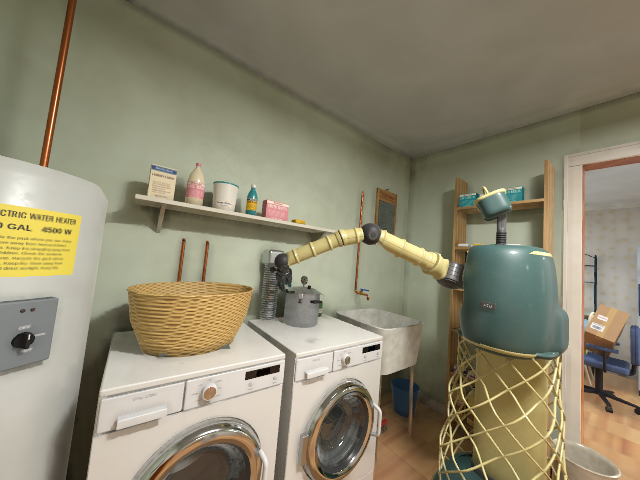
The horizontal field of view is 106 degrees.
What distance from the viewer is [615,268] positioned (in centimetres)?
348.4

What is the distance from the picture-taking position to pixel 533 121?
5.987 ft

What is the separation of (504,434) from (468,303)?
2.243 feet

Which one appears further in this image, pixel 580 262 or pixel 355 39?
pixel 580 262

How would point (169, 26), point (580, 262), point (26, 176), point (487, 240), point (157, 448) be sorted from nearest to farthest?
point (26, 176) → point (157, 448) → point (169, 26) → point (580, 262) → point (487, 240)

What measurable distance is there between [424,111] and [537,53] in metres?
0.656

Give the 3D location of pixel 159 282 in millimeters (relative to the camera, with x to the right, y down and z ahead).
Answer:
(-755, 200, 1133)

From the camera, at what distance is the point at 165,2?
45.93 inches

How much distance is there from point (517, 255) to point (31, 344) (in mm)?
1686

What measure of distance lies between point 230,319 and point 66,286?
520 millimetres

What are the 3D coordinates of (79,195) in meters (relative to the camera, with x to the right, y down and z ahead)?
(-0.735, -0.136, 0.736)

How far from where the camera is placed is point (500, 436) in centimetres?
119.9

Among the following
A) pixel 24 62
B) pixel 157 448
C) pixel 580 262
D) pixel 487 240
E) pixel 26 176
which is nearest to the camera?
pixel 26 176

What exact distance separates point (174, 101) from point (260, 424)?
161.6cm

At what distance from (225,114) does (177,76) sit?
0.923ft

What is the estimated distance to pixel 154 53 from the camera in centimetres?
124.1

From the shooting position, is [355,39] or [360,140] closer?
[355,39]

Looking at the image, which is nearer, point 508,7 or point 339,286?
point 508,7

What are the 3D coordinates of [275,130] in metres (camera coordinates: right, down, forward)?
(-0.307, -0.755, 1.659)

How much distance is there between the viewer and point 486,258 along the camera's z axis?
1115 mm

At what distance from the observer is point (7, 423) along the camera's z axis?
2.015 ft

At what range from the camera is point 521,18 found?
1100mm

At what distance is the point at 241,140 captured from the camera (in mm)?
1514
